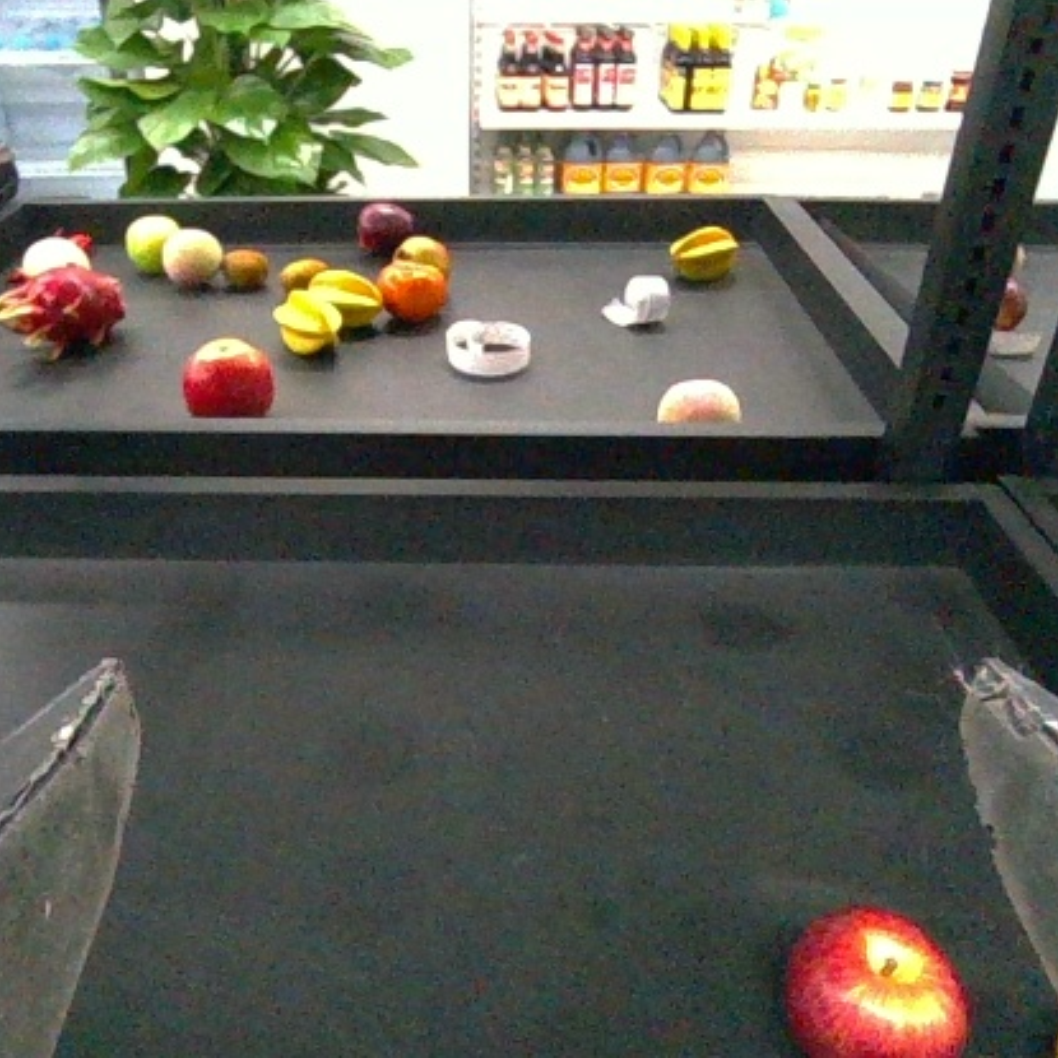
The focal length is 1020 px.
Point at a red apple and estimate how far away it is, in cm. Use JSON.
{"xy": [875, 990], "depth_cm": 46.6}
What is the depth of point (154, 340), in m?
1.20
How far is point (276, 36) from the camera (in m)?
2.03
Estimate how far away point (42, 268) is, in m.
1.28
